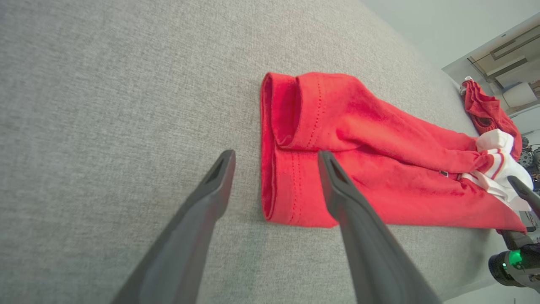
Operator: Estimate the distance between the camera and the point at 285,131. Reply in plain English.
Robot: The distance between the lens and the point at 285,131 is 0.131 metres.
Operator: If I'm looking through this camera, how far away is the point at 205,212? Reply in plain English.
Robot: The camera's distance to the point at 205,212 comes out to 0.070 metres.
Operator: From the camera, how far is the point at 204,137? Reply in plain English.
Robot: Looking through the camera, the point at 204,137 is about 0.122 metres away.
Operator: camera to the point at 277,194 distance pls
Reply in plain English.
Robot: Along the camera's viewing axis, the point at 277,194 is 0.117 metres out.
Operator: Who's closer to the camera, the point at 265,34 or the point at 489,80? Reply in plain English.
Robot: When the point at 265,34 and the point at 489,80 are compared by distance to the camera, the closer is the point at 265,34.
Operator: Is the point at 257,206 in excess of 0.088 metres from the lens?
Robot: yep
